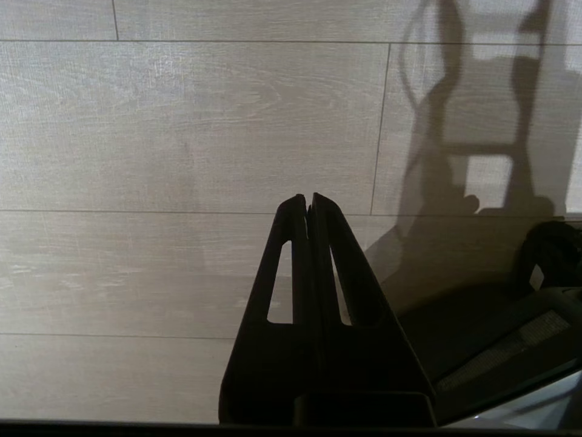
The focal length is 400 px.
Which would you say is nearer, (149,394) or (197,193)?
(197,193)

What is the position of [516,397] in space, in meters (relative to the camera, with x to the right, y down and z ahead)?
(0.163, 0.129, 0.291)

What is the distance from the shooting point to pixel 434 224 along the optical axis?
496 mm

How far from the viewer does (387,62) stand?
0.421 meters

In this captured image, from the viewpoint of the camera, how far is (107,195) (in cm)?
47.3

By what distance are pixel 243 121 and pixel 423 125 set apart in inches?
7.88

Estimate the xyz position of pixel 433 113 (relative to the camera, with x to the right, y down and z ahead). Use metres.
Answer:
(0.156, -0.115, 0.443)

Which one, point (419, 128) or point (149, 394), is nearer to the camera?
point (419, 128)

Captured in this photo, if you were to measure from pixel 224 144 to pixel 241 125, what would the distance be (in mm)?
30

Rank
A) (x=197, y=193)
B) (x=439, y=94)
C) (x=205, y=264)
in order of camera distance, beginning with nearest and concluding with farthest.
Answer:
(x=439, y=94) → (x=197, y=193) → (x=205, y=264)

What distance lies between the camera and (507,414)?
0.299 m

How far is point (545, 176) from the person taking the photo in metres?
0.475

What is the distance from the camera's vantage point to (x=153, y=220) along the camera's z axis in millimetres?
486

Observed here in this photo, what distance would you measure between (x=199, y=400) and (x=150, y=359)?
105 mm

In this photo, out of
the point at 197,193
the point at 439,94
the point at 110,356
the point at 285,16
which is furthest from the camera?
the point at 110,356

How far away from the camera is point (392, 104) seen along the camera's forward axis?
1.439 ft

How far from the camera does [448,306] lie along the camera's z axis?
1.676 ft

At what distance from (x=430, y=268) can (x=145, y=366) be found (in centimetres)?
43.3

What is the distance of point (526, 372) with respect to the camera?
29.4 cm

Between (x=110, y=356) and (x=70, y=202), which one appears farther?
(x=110, y=356)

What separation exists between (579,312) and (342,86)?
0.967ft

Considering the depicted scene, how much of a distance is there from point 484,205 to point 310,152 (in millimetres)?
221

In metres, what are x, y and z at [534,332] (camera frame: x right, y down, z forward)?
(0.189, 0.089, 0.315)
